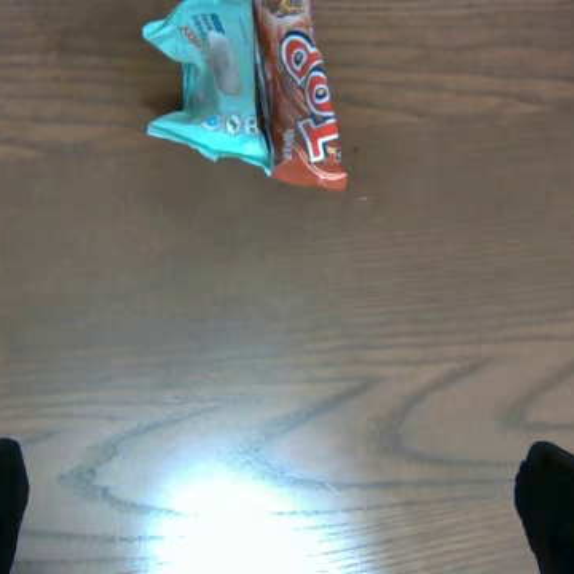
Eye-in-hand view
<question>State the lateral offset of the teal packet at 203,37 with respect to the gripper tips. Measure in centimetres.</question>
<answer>left: 4.0</answer>
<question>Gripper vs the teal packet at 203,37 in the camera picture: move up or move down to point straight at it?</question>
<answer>up</answer>
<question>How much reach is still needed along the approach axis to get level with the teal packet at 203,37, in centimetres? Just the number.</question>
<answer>28.2</answer>
